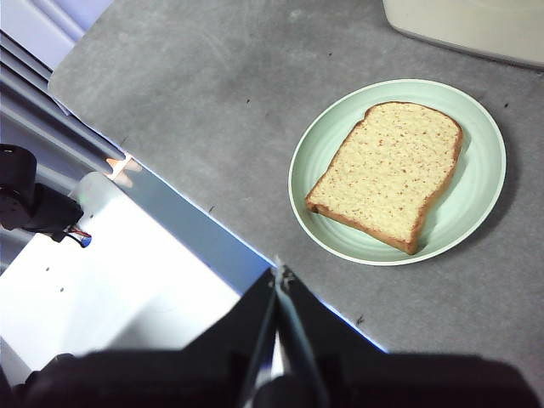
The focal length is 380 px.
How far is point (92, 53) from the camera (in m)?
0.72
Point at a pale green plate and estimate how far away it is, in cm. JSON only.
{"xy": [463, 207], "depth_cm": 34.5}
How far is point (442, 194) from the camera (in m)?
0.35
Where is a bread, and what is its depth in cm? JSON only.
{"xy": [392, 167], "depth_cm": 36.5}
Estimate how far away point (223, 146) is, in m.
0.50
